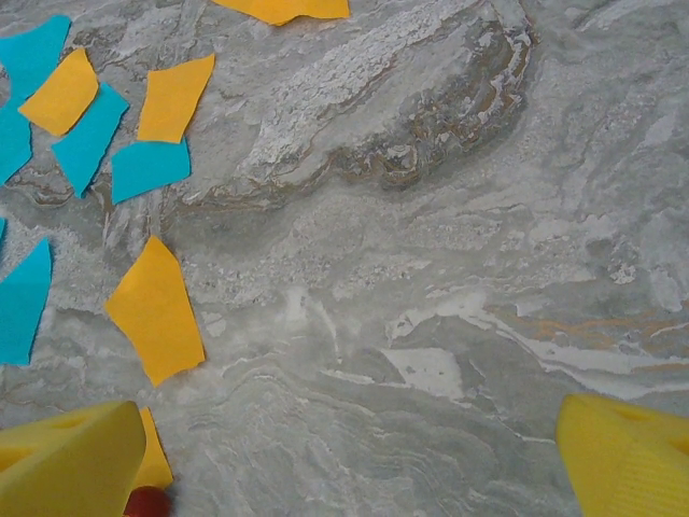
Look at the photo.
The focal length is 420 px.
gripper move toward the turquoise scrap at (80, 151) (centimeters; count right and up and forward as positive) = -17.8, 1.8, 21.4
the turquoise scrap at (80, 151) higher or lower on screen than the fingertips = higher
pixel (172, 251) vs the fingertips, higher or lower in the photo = higher
